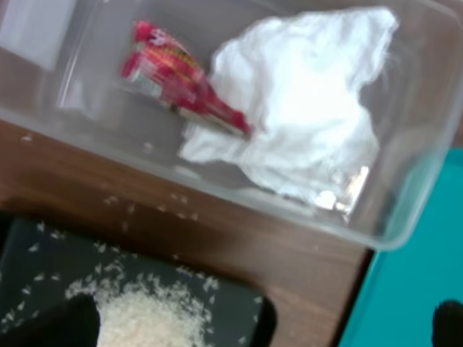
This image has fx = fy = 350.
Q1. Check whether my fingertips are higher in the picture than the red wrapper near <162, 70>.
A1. No.

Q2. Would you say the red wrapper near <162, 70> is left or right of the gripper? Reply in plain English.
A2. I'm going with left.

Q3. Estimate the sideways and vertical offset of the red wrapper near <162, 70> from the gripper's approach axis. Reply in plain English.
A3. You'd move 0.093 m left and 0.030 m up.

